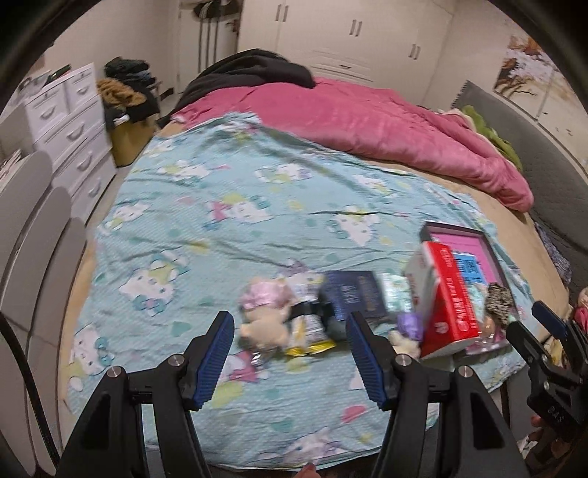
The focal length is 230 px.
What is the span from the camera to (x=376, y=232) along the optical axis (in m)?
0.426

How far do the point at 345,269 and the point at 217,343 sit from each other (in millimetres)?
302

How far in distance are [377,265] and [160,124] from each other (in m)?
0.985

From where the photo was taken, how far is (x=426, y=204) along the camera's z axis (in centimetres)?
51.4

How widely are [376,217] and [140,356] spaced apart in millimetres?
491

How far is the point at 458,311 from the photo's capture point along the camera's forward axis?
25.3 centimetres

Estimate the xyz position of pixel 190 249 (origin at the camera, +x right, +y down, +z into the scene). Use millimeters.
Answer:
(-159, -13, 330)

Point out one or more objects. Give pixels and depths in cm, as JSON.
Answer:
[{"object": "yellow foil packet", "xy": [309, 338], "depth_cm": 26.7}, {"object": "dark blue box", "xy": [353, 294], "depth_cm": 27.1}, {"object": "pink bonnet", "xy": [267, 293], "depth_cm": 28.9}]

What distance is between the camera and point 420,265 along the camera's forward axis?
1.084ft

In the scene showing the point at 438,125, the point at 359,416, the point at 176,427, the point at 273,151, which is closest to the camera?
the point at 176,427

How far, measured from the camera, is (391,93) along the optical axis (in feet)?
4.168

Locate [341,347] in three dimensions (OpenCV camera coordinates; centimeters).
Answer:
(6.9, 12.5, 29.1)

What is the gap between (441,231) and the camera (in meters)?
0.451

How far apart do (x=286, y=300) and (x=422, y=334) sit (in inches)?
8.39

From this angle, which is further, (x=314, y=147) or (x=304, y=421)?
(x=314, y=147)

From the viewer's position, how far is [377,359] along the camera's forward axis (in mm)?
79

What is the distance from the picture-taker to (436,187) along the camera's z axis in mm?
579

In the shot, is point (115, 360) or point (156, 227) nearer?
point (115, 360)
